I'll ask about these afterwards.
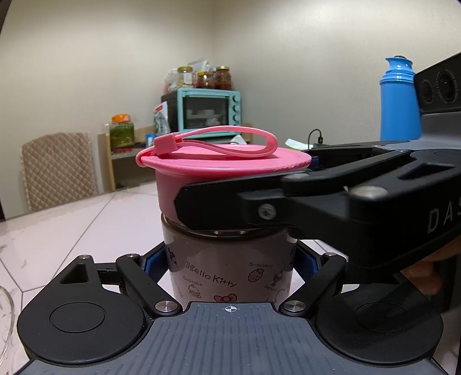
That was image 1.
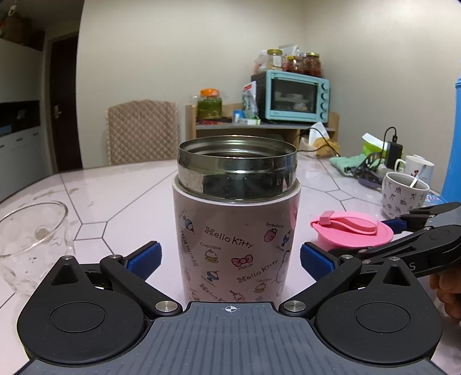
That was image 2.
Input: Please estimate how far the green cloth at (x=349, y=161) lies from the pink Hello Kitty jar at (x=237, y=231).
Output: About 49.5 centimeters.
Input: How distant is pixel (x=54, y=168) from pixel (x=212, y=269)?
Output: approx 310.8 centimeters
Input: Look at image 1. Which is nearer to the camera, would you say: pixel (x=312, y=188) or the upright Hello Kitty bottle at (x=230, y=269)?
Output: It's pixel (x=312, y=188).
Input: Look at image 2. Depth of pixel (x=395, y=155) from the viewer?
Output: Depth: 41.5 centimeters.
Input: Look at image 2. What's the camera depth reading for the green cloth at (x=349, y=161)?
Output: Somewhere near 49.1 centimeters.
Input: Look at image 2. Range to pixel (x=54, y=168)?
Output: Looks like 217.2 centimeters.
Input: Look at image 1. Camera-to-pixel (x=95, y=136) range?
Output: Looks like 100.9 centimeters.
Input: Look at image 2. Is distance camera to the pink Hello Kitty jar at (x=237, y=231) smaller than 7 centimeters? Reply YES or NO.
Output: NO
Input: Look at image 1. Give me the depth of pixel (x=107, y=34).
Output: Its depth is about 88.5 centimeters.
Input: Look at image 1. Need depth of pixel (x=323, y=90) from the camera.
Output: The depth is 88.6 centimeters.
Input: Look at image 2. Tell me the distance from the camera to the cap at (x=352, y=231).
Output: That's 18.8 centimeters.
